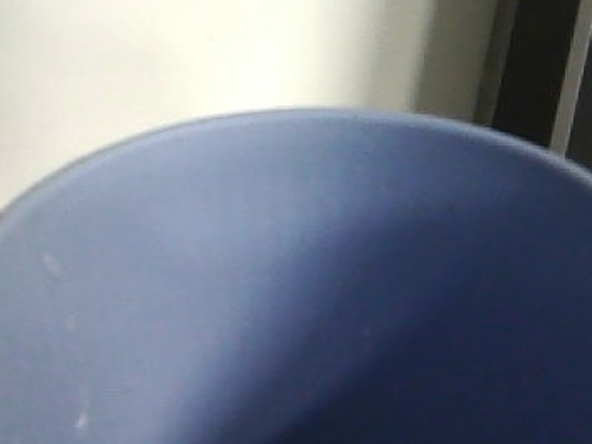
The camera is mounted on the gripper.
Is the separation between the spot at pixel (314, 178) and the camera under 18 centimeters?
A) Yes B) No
A
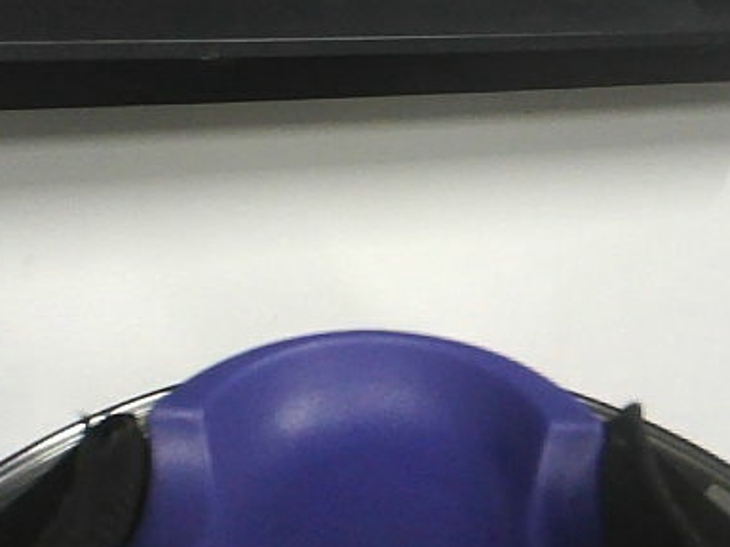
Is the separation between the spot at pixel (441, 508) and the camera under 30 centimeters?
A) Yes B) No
A
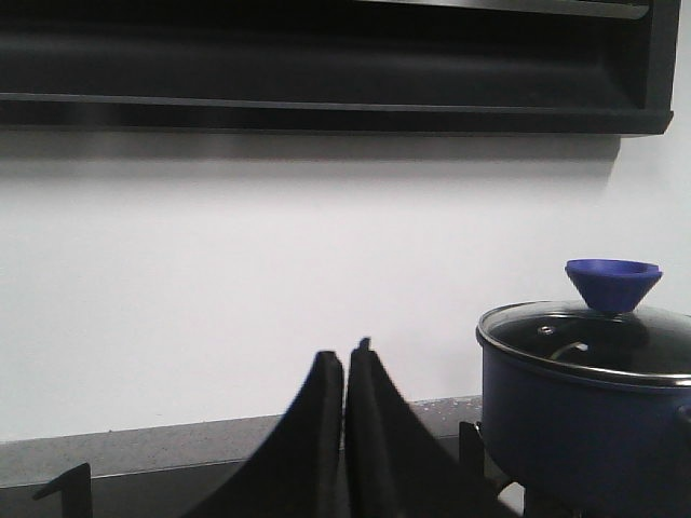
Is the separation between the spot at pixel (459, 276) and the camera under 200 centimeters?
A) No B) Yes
B
